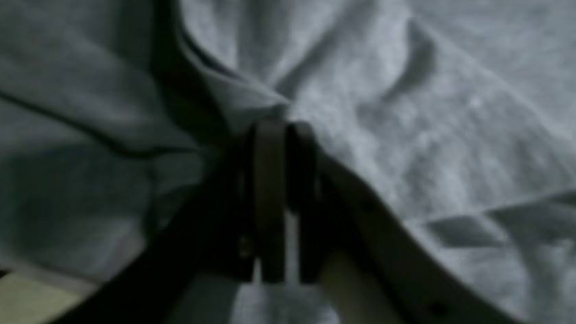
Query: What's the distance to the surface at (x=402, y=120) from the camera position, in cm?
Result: It's roughly 15.6 cm from the lens.
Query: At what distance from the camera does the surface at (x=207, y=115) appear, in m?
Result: Maybe 0.155 m.
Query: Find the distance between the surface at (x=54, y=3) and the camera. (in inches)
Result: 5.6 in.
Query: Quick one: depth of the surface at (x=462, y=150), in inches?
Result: I'd say 6.3 in.
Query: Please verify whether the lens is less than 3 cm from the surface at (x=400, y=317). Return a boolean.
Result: False
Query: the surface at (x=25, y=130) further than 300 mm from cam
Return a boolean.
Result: False
